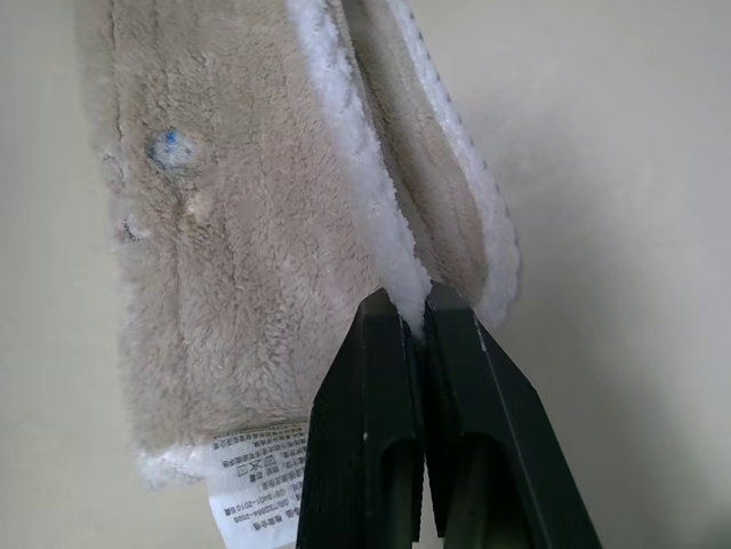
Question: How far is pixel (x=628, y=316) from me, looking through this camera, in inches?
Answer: 5.8

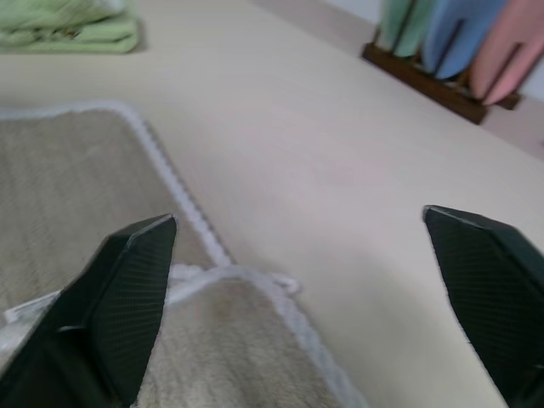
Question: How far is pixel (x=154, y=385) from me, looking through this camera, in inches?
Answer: 5.4

